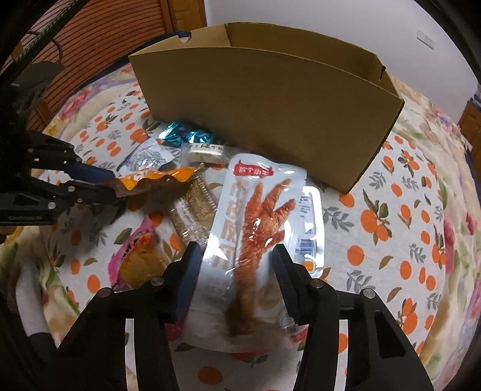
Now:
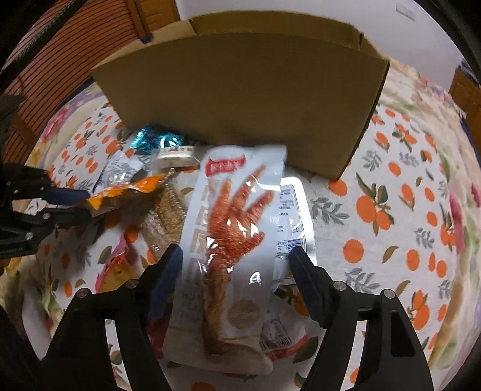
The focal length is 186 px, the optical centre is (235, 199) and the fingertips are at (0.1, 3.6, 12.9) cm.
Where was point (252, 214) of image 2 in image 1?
[280, 214]
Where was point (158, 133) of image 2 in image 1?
[189, 129]
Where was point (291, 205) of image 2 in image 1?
[307, 210]
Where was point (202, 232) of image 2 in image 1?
[231, 223]
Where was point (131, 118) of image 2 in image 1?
[161, 110]
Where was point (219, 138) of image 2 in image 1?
[246, 142]
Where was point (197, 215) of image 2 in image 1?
[227, 207]
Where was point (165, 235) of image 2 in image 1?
[195, 222]
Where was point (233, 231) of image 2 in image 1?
[265, 225]
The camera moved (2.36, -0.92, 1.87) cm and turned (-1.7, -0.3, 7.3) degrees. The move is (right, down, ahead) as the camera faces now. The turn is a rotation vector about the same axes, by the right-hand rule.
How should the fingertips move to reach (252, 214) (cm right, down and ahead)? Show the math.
Match in image 1: (280, 214)
Lens distortion: small
Corrected for the turn = (280, 214) rotated by (1.7, 0.3, -7.3) degrees = (282, 203)
Shift in x = 282 − 252 = 30 px
Pixels from centre = 282 − 235 = 47 px
Depth = (focal length × move right − pixels from centre × move ahead) / shift = (186 × 2.36 − 47 × 1.87) / 30 = (438.96 − 87.89) / 30 = 351.07 / 30 = 11.7 cm
Right of the camera = (x − centre x) × depth / focal length = (252 − 235) × 11.7 / 186 = 1.1 cm
Down from the camera = (y − centre y) × depth / focal length = (214 − 199) × 11.7 / 186 = 0.9 cm
From the fingertips = (right, down, depth) − fingertips = (1.1, 0.9, 11.7) − (0.1, 3.6, 12.9) = (1.0, -2.7, -1.2) cm
Would closing now pinch that exact spot? no
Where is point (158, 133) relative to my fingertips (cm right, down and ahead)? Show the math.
Match in image 1: (189, 129)
Lens distortion: too large to triangulate
Depth by eye ≈ 20.3 cm
Right of the camera ≈ -9.5 cm
Down from the camera ≈ -8.1 cm
From the fingertips = (right, down, depth) − fingertips = (-9.5, -8.1, 20.3) − (0.1, 3.6, 12.9) = (-9.6, -11.7, 7.4) cm
Would closing now pinch that exact spot? no
